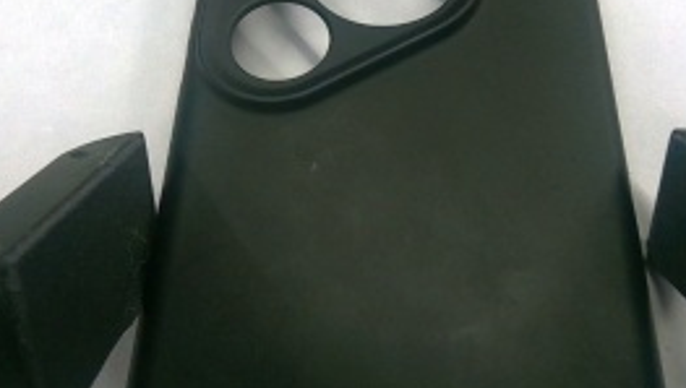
Camera distance of pixel (676,207)? In millimetres, please. Answer in a sentence. Answer: Pixel (676,207) appears at a camera distance of 79mm.
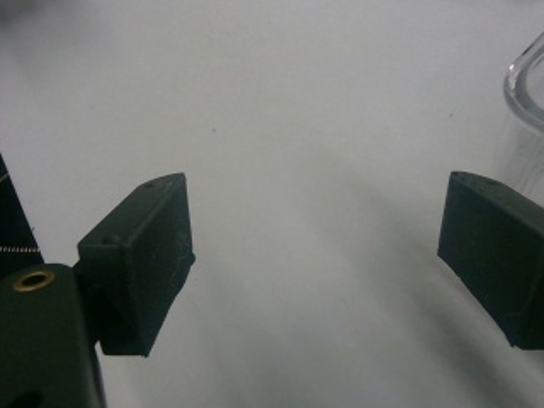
Camera distance of pixel (147,174)? In millimetres, please. Answer in a sentence. Answer: Pixel (147,174) appears at a camera distance of 198mm.
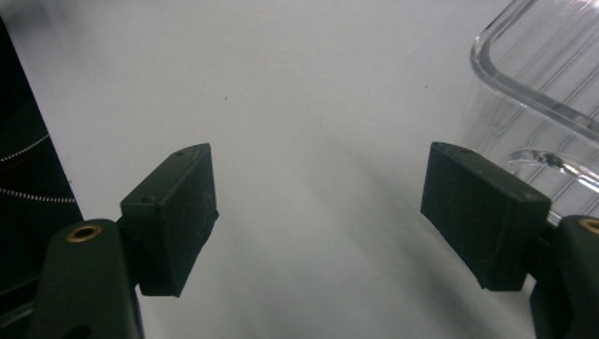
Camera distance of pixel (30,57)? In millimetres, please. Answer in a sentence. Answer: Pixel (30,57) appears at a camera distance of 283mm.
